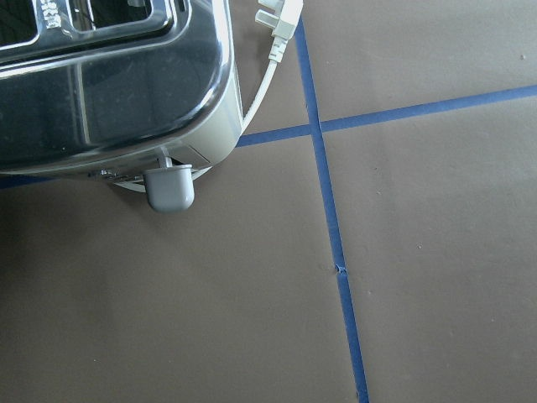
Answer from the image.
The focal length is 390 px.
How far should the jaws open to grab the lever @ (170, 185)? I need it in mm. 26
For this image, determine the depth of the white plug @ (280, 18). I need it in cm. 32.6
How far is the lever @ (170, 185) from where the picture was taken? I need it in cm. 22.2
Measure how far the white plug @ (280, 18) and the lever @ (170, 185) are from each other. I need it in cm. 19.0
